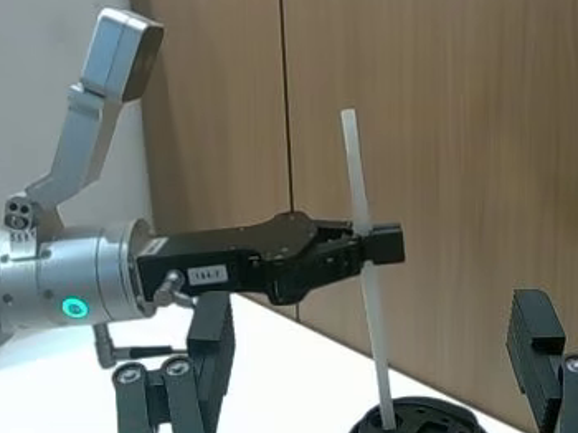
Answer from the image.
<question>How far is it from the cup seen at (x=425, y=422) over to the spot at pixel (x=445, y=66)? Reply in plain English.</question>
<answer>A string stretched from the cup seen at (x=425, y=422) to the spot at pixel (x=445, y=66) would measure 28cm.</answer>
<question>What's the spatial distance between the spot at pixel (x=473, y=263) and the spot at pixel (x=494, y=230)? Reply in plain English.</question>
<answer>The spot at pixel (x=473, y=263) and the spot at pixel (x=494, y=230) are 4cm apart.</answer>
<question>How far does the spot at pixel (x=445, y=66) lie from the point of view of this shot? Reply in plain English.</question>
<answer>From the viewpoint of this photo, the spot at pixel (x=445, y=66) is 52cm away.</answer>
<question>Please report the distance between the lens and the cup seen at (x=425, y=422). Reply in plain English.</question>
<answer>In camera coordinates, the cup seen at (x=425, y=422) has a depth of 40cm.</answer>
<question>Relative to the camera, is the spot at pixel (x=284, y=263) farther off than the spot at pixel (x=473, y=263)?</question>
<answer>nope</answer>
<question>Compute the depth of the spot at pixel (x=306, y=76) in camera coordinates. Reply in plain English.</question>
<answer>The camera sees the spot at pixel (x=306, y=76) at a depth of 66cm.</answer>
